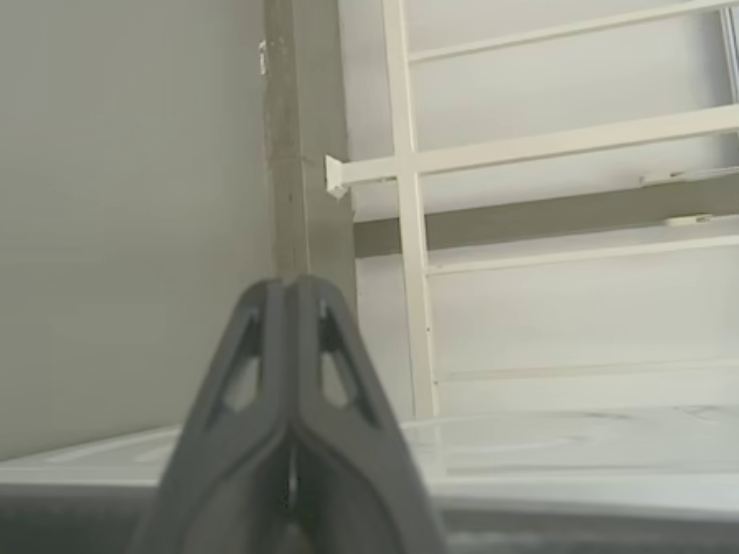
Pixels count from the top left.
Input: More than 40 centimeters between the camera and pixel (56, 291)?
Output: yes
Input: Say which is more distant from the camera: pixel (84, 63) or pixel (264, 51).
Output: pixel (264, 51)
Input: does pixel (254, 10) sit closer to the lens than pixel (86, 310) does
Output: no
